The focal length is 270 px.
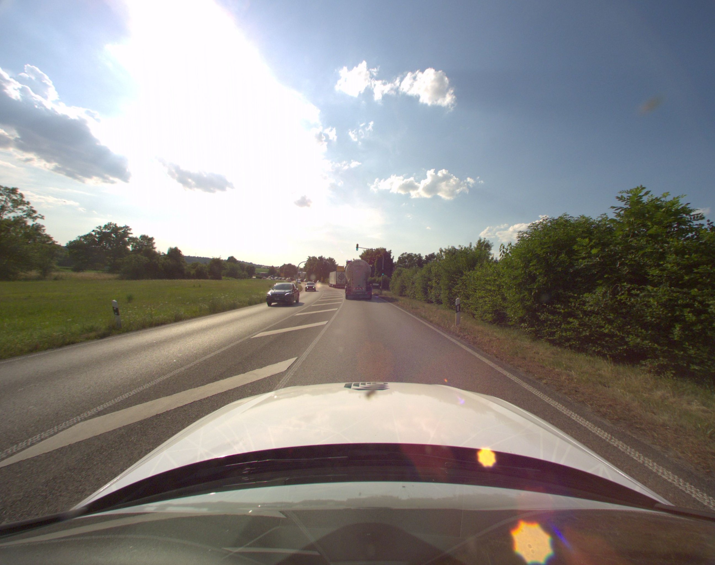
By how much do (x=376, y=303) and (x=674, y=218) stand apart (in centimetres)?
1620

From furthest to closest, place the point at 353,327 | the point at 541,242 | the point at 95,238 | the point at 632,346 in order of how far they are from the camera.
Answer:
the point at 95,238, the point at 353,327, the point at 541,242, the point at 632,346

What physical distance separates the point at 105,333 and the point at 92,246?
9348 centimetres

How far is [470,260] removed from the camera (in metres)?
15.2

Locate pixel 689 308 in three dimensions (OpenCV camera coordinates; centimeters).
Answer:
(547, 46, 447)

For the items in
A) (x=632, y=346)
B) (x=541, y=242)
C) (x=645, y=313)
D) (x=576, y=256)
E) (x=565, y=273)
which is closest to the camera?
(x=645, y=313)

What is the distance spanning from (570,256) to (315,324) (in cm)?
800

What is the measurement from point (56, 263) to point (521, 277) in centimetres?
6542

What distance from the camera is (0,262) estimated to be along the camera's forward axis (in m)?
37.5

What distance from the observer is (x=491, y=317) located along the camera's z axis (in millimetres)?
10255

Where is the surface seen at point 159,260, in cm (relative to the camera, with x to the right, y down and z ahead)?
(-5505, -538, 7234)

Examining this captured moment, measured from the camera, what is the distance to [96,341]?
7.03 metres

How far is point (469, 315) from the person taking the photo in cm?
1246

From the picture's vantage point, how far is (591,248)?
5.84 m

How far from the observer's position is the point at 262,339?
731cm

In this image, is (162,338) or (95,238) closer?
(162,338)

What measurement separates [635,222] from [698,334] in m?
2.27

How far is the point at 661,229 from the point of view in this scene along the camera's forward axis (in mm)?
5169

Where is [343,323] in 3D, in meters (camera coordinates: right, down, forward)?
(-0.72, 1.60, 10.18)

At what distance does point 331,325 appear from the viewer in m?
9.83

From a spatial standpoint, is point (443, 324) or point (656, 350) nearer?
point (656, 350)

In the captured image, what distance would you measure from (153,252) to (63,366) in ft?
258

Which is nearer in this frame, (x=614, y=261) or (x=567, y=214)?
(x=614, y=261)
